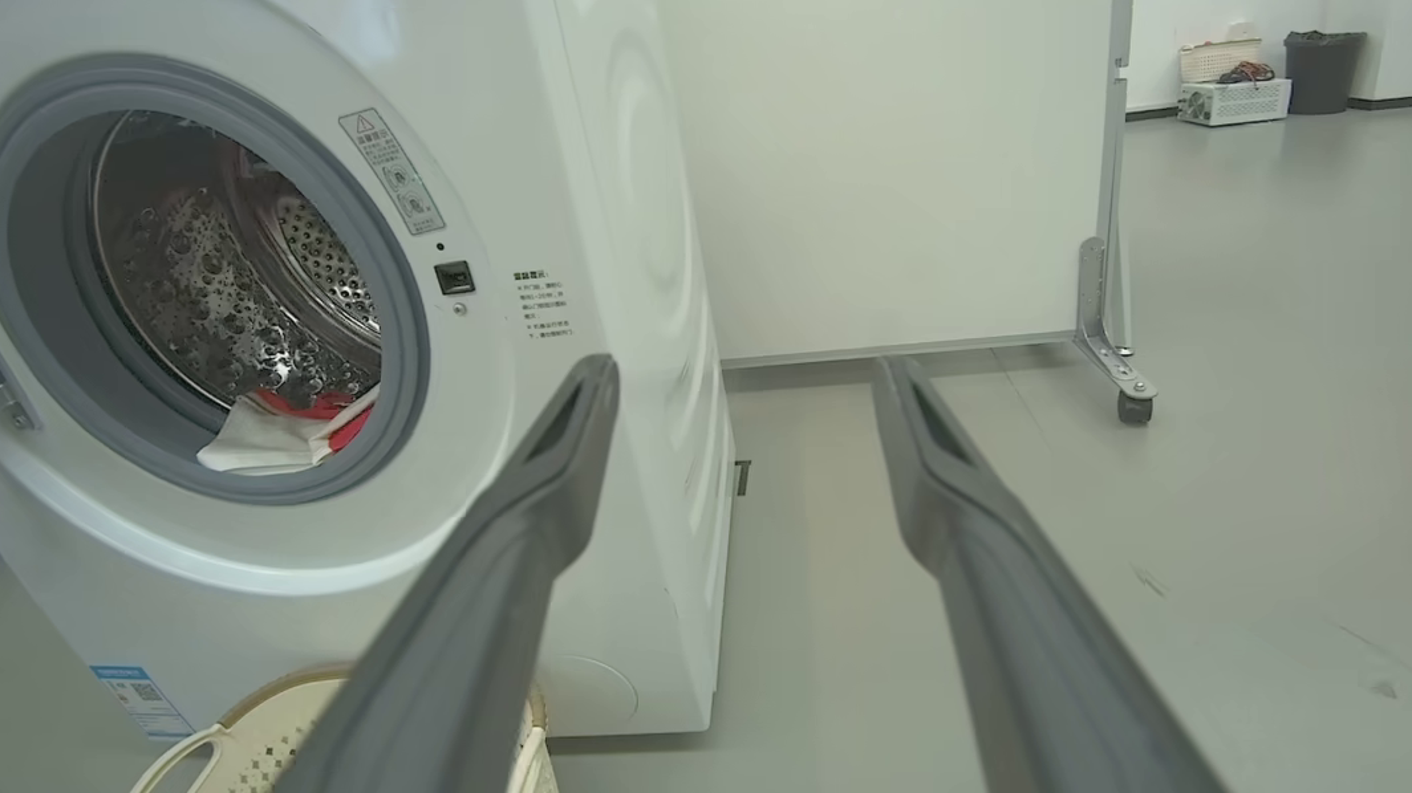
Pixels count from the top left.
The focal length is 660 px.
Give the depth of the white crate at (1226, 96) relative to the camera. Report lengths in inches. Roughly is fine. 94 in
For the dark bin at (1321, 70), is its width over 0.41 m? no
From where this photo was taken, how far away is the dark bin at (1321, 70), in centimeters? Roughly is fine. 225 cm
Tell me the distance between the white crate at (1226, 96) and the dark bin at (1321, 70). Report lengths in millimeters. 296 mm
